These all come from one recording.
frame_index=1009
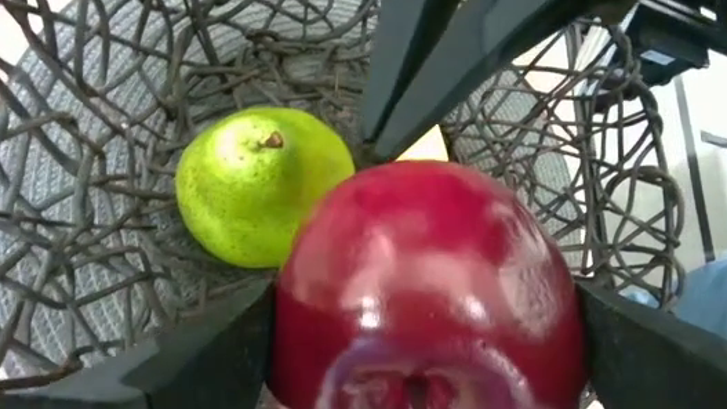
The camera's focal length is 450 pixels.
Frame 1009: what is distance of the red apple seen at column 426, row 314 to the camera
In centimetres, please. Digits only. 8
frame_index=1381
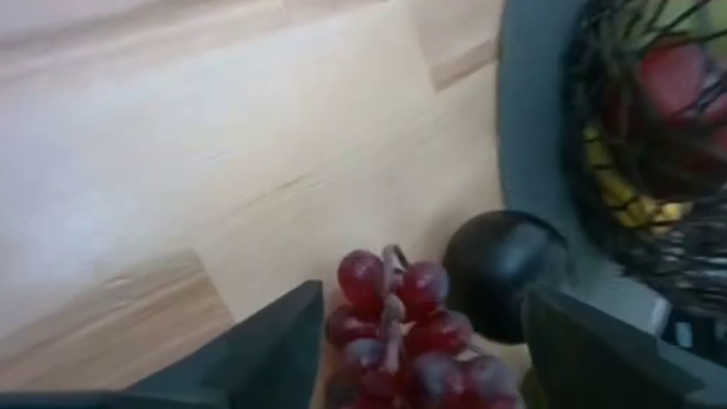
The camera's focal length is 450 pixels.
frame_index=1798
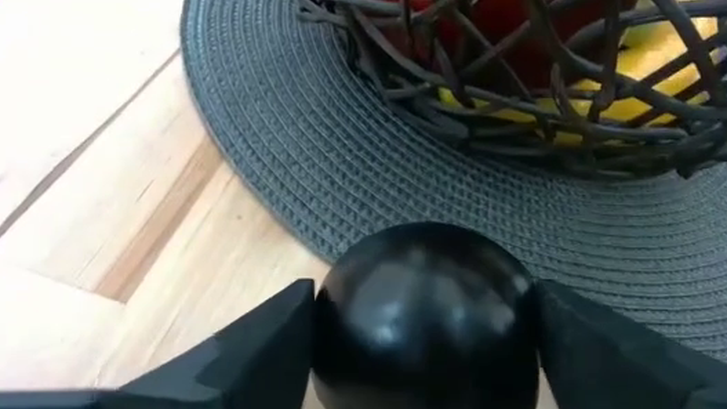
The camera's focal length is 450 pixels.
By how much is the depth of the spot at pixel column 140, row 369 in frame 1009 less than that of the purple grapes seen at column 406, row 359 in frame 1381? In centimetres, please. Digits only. 7
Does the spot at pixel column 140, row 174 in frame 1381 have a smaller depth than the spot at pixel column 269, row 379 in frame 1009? No.
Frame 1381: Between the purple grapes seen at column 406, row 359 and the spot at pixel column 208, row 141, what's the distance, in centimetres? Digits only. 10
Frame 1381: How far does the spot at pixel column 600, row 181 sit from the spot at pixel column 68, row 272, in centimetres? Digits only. 28
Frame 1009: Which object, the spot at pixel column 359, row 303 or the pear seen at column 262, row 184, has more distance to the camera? pear seen at column 262, row 184
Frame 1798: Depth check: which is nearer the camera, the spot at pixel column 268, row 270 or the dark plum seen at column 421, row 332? dark plum seen at column 421, row 332
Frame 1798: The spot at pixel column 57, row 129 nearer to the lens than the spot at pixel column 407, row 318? No.
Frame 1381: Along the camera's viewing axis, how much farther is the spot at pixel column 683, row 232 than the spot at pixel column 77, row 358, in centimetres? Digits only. 12
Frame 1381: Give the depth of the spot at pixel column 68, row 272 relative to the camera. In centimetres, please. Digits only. 13
